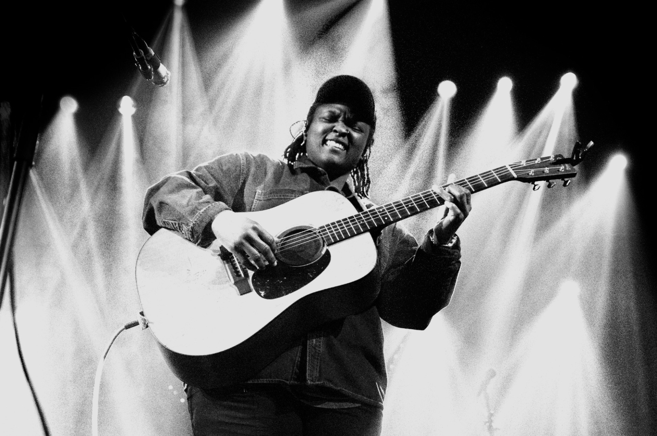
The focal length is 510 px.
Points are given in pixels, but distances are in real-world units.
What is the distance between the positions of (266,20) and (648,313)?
5.09 m

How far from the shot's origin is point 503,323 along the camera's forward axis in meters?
5.40

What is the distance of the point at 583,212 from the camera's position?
5738mm

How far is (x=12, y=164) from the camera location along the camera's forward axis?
152 cm

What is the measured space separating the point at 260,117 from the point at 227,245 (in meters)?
3.12

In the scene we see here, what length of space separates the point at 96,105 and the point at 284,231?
11.0 ft

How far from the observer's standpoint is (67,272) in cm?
409

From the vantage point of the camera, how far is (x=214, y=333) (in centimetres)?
186

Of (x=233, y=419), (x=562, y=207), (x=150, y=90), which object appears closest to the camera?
(x=233, y=419)

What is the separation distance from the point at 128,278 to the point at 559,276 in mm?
4393

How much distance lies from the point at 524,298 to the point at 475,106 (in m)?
2.14

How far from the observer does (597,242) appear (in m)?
5.62

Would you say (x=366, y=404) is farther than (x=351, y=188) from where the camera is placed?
No

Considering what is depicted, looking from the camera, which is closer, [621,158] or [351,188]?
[351,188]

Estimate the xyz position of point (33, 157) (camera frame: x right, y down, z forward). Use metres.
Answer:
(-0.91, -0.19, 1.56)

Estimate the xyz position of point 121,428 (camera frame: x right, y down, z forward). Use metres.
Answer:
(-1.45, 1.48, 3.54)

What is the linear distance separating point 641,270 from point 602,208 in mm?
788

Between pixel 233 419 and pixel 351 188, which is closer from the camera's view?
pixel 233 419

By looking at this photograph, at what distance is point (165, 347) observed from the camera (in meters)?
1.82

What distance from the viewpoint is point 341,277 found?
2066 mm

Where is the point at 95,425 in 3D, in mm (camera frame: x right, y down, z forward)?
(-1116, 997, 2426)

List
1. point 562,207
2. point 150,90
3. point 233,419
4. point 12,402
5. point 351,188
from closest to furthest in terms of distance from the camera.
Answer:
1. point 233,419
2. point 351,188
3. point 12,402
4. point 150,90
5. point 562,207

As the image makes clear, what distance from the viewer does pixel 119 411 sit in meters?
3.59
